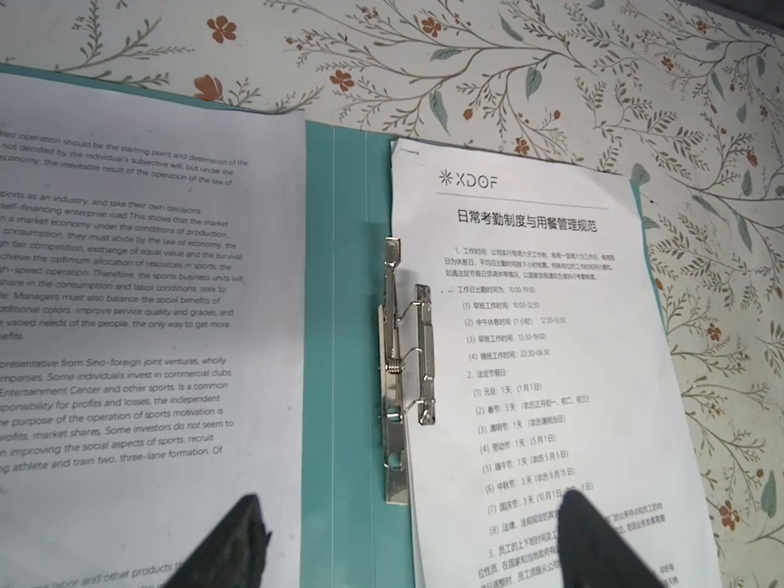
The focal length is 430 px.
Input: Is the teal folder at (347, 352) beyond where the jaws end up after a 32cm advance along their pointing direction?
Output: No.
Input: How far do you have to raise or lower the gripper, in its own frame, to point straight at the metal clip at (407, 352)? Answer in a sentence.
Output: The gripper's vertical error to the metal clip at (407, 352), expressed in its own frame, is 5.7cm down.
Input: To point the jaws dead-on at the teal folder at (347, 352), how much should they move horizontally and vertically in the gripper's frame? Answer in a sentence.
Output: To center the teal folder at (347, 352) on the tool axis, the gripper moves 3.2cm to the left and 5.5cm down.
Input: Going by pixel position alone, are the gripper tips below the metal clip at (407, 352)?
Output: Yes.
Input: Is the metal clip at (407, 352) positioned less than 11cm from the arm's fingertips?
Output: No.
